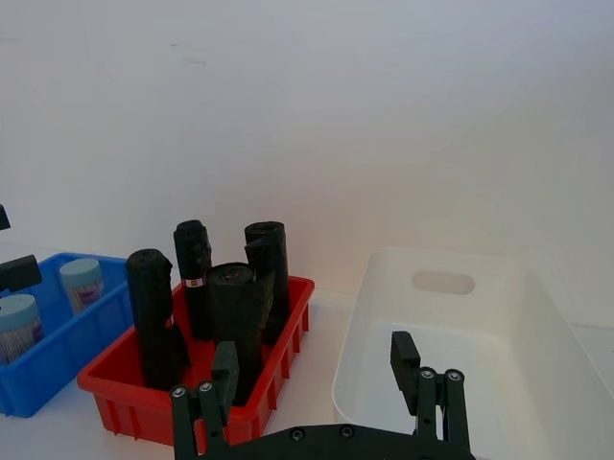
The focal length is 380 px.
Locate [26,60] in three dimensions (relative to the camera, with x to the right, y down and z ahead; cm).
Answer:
(-46.5, -28.3, 62.3)

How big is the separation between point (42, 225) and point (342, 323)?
0.65 meters

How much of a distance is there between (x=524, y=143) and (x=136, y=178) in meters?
0.60

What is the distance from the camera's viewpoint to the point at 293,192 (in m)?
0.58

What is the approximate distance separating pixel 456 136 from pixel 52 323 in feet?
2.03

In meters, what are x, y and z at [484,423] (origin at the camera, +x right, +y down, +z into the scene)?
(0.178, 0.192, 0.373)

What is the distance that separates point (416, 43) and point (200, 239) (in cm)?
35.3

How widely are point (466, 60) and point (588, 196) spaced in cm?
22.6

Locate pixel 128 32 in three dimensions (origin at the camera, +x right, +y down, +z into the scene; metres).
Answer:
(-0.264, -0.296, 0.558)

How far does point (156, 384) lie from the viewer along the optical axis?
40.7 cm

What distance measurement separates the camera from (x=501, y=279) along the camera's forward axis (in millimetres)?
467

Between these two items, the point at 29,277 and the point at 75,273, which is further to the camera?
the point at 75,273

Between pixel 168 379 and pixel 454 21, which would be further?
pixel 454 21

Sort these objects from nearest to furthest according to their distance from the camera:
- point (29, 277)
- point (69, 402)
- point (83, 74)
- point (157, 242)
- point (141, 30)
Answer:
point (29, 277), point (69, 402), point (141, 30), point (83, 74), point (157, 242)

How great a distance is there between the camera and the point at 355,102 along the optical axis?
0.50 m

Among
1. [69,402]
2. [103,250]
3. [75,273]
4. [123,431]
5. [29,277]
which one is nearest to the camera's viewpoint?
[29,277]

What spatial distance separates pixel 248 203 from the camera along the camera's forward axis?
61.0 centimetres

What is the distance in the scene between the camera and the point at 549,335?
1.204 ft

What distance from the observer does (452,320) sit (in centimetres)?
50.6

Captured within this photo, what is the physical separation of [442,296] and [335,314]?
0.511ft

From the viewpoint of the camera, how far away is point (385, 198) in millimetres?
541

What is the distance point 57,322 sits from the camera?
0.54 metres

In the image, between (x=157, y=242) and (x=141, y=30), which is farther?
(x=157, y=242)
